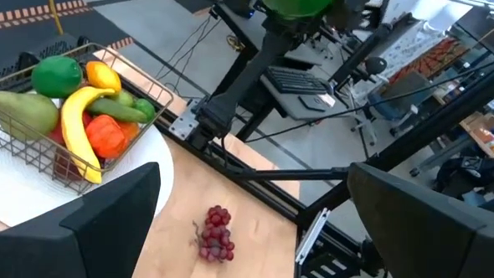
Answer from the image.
- Suppose the picture is rotated 180 degrees. Which side of the gripper would the banana at column 78, row 136 then be on, right or left?
A) right
B) left
- A)
- Assuming grippers parked at each side edge of the image and the closer one picks things up, will the left gripper pick up the banana at column 78, row 136?
A) no
B) yes
- B)
